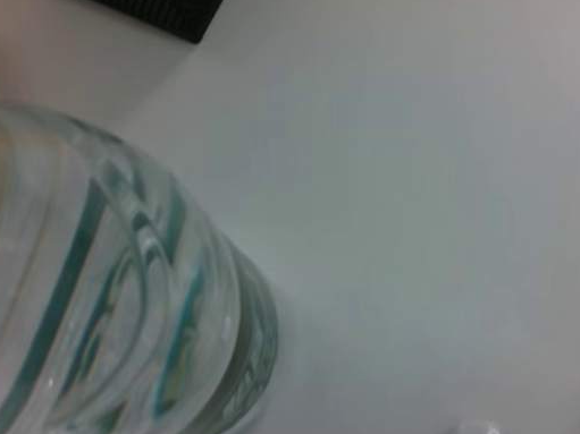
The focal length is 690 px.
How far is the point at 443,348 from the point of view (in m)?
0.209

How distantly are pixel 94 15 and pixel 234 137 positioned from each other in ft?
0.242

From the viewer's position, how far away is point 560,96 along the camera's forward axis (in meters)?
0.224

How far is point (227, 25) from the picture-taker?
0.813ft

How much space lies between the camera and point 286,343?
0.710 ft

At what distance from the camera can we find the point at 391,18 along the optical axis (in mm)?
239

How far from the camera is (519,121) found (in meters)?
0.224

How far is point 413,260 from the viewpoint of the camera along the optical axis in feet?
0.712

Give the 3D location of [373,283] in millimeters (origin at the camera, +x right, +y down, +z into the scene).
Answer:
(26, 21, 217)

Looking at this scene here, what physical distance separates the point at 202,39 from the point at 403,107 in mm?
76

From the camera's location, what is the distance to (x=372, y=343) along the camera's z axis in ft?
0.696

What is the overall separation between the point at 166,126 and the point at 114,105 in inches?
0.85

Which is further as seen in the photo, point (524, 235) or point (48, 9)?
point (48, 9)

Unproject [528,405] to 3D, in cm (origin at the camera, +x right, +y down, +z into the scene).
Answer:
(6.8, 5.4, 20.2)

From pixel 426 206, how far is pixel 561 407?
0.070 m

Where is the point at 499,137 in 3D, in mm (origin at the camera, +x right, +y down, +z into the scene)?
(66, -25, 223)

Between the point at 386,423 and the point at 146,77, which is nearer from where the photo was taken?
the point at 386,423

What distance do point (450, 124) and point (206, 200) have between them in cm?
8.4

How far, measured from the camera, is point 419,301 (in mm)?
213

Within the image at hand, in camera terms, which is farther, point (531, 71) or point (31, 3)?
point (31, 3)

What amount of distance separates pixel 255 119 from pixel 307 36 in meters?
0.034
